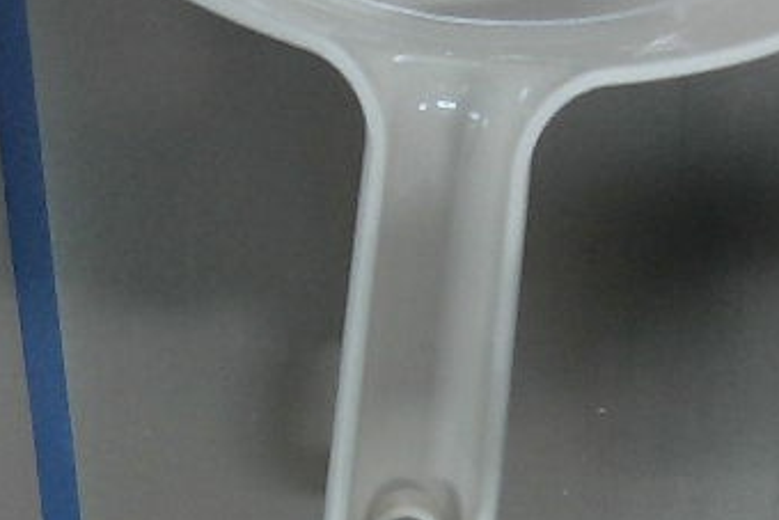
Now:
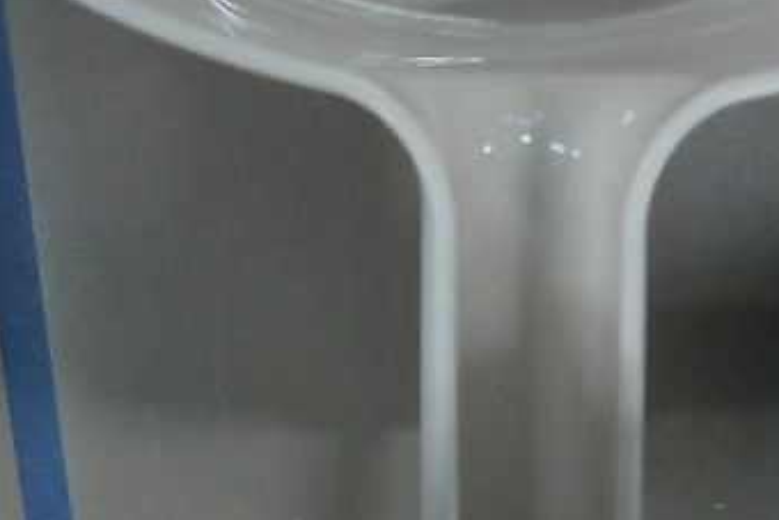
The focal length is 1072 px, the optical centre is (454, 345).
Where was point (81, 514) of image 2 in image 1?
[75, 405]
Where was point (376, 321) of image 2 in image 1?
[320, 249]
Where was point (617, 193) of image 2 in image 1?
[483, 130]
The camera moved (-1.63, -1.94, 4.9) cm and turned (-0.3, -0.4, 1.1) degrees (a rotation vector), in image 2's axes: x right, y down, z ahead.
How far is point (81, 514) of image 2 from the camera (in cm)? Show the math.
In image 1: (75, 405)
Lens distortion: small
Without the rotation = (75, 405) rotated by (0.3, 0.4, -1.1) degrees = (85, 406)
Disparity in y = 406 − 514 = -108 px
Pixels from centre = 406 − 345 = 61 px
Depth = (focal length × move down − pixels from centre × move ahead) ÷ disparity = (1072 × (-1.94) − 61 × 4.9) ÷ (-108) = (-2079.68 − 298.9) ÷ (-108) = -2378.58 ÷ (-108) = 22.0 cm
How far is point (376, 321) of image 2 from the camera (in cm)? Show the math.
In image 1: (320, 249)
Lens distortion: small
Without the rotation = (320, 249) rotated by (0.3, 0.4, -1.1) degrees = (326, 246)
Disparity in y = 246 − 321 = -75 px
Pixels from centre = 246 − 345 = -99 px
Depth = (focal length × move down − pixels from centre × move ahead) ÷ disparity = (1072 × (-1.94) − (-99) × 4.9) ÷ (-75) = (-2079.68 − (-485.1)) ÷ (-75) = -1594.58 ÷ (-75) = 21.3 cm
